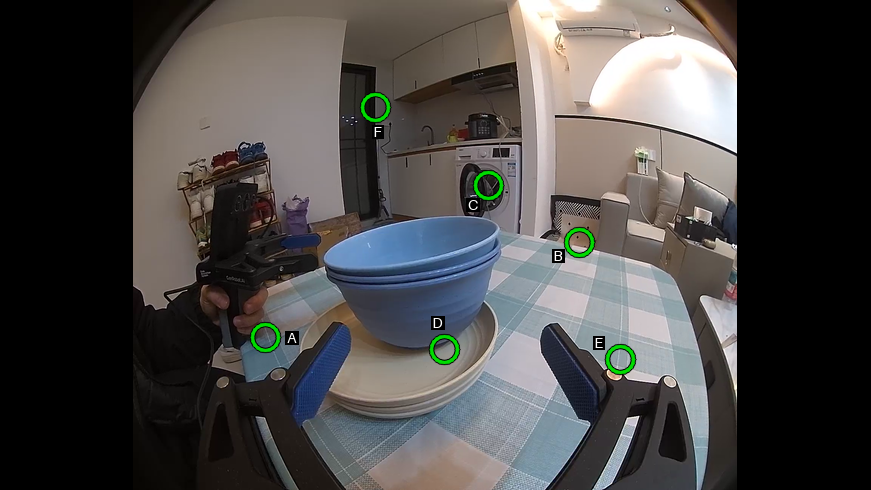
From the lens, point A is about 0.24 metres away.
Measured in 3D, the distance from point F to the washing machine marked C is 1.88 metres.
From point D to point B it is 2.07 metres.
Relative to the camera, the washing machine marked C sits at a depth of 1.68 metres.
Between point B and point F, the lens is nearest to point B.
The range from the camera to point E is 0.19 metres.
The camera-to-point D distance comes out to 0.22 metres.
